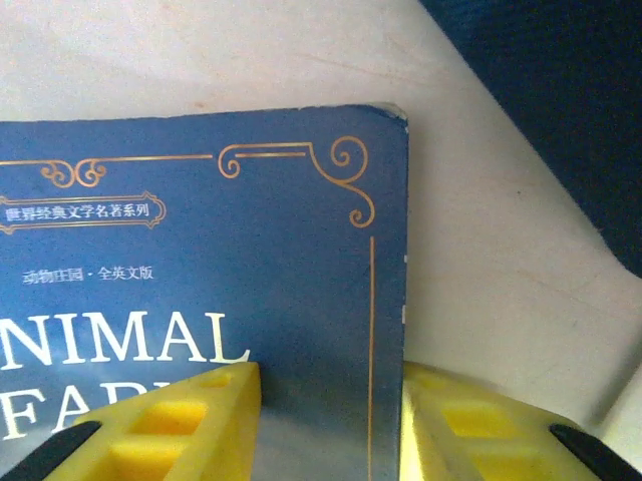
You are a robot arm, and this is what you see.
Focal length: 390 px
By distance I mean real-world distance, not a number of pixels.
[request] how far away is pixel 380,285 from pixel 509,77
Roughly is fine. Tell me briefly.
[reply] About 4 centimetres, straight-line.
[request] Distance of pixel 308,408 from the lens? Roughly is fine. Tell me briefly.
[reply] Approximately 9 centimetres.
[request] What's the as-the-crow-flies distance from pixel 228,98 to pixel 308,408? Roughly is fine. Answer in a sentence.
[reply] I'd say 7 centimetres.
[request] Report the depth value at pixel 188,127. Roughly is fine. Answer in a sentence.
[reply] The camera is 7 centimetres from pixel 188,127.
